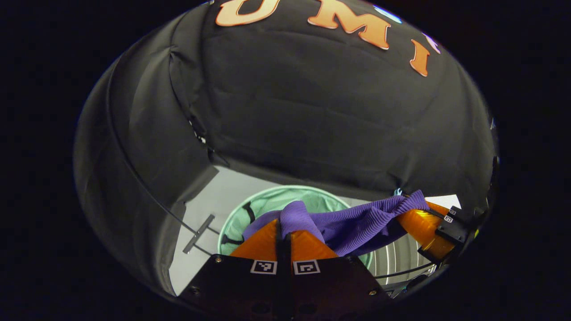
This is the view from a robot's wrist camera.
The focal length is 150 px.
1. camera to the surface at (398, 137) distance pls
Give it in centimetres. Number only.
53.4
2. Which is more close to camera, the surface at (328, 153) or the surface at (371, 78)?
surface at (371, 78)
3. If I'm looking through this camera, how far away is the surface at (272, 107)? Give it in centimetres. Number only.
61.0
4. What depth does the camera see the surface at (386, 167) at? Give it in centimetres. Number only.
67.9
